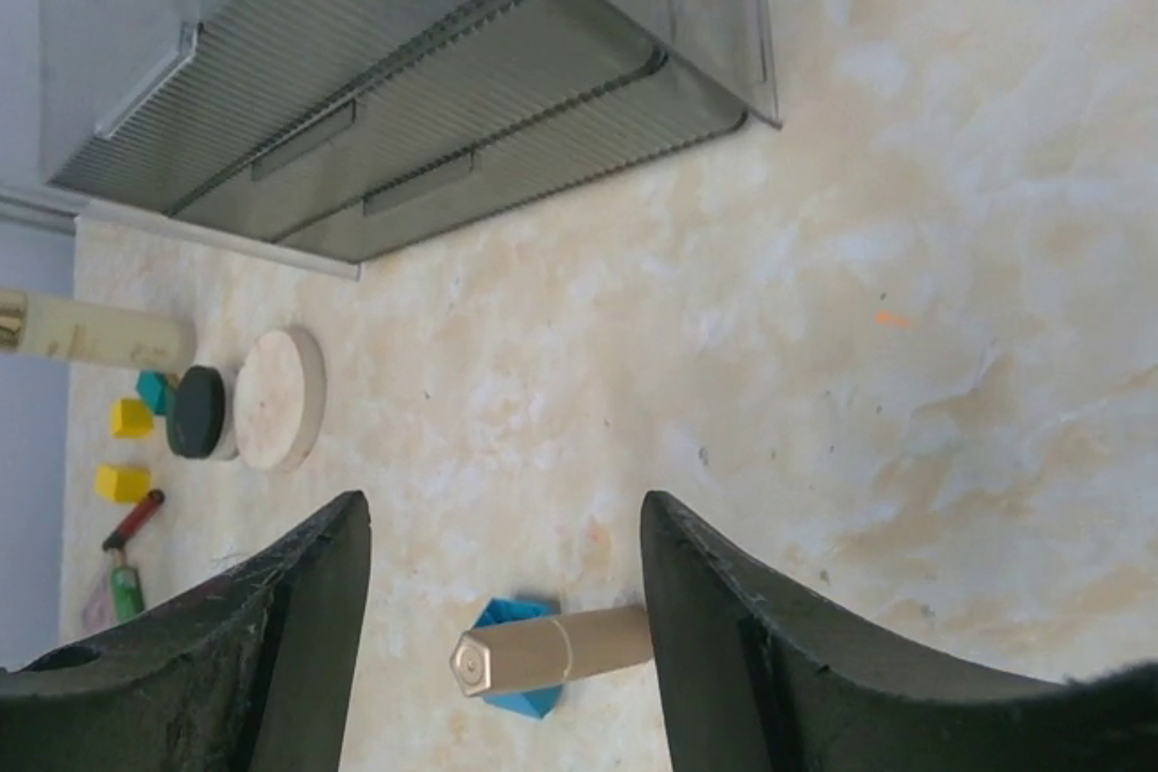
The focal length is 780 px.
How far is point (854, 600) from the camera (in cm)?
22.6
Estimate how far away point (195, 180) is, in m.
0.31
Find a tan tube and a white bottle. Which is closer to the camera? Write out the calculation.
Tan tube: pixel (550, 651), depth ~ 23.4 cm
White bottle: pixel (6, 319), depth ~ 49.2 cm
Compare the depths: 23.4 < 49.2
Answer: tan tube
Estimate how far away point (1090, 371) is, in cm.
19.2
